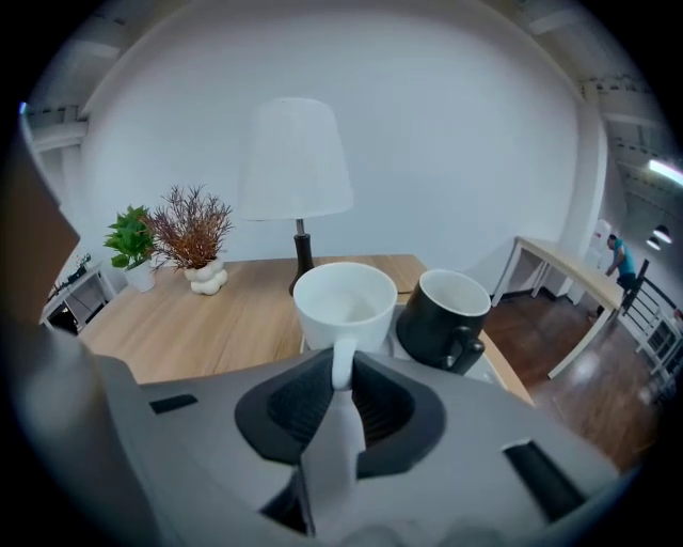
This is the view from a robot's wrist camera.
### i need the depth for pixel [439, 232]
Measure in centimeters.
95.4 centimeters

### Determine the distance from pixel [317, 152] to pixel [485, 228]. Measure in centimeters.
131.4 centimeters

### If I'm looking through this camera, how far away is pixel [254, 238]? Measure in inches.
37.7 inches

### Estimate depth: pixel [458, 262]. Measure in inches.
42.0 inches

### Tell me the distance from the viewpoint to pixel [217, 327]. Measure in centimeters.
25.8 centimeters

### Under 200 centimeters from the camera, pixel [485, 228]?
yes

